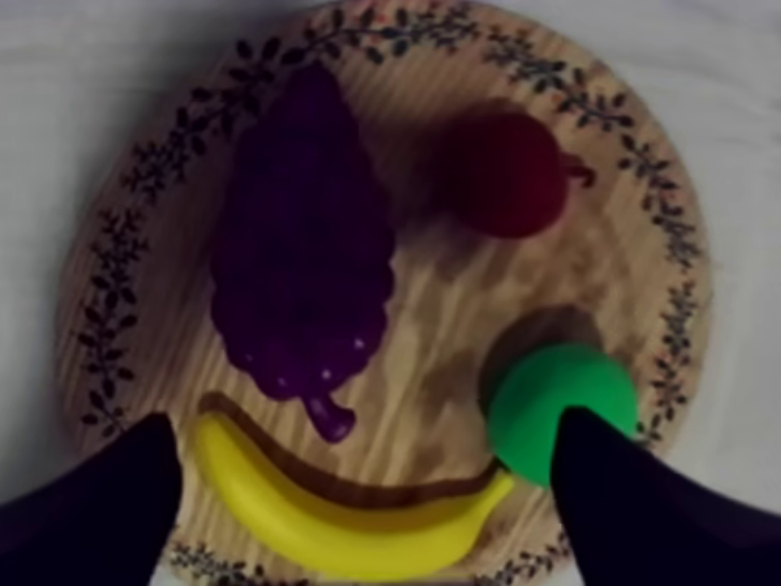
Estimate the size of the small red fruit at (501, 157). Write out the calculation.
True span ≈ 4.5 cm
Edge pixels: (499, 113), (505, 238)
Span in the image = √((505 - 499)² + (238 - 113)²) = 125 px
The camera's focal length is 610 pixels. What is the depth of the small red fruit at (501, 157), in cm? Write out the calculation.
Distance = focal length × true span / span in the image = 610 × 4.5 / 125 = 22.0 cm
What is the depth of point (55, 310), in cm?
21.6
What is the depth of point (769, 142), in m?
0.272
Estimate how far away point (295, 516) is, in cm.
23.3
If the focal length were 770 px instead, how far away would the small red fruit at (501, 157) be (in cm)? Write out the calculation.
Distance = focal length × true span / span in the image = 770 × 4.5 / 125 = 27.7 cm
